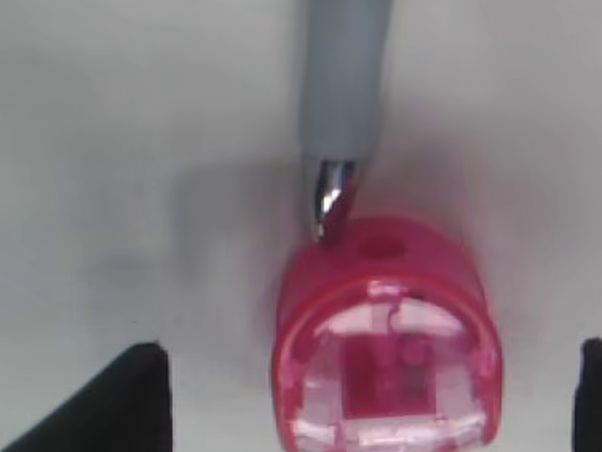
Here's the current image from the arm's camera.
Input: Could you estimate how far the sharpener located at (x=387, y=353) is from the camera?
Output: 117 mm.
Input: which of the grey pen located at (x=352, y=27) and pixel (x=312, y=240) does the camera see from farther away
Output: Pixel (x=312, y=240).
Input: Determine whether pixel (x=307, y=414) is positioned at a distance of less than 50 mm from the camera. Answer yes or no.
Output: No.
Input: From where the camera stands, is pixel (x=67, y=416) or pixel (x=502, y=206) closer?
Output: Pixel (x=67, y=416).
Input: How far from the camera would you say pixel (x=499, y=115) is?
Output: 116 mm.
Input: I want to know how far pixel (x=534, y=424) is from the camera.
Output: 145 mm.
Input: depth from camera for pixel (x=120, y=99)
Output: 117 mm.
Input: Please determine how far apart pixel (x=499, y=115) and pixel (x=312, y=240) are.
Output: 35 mm.
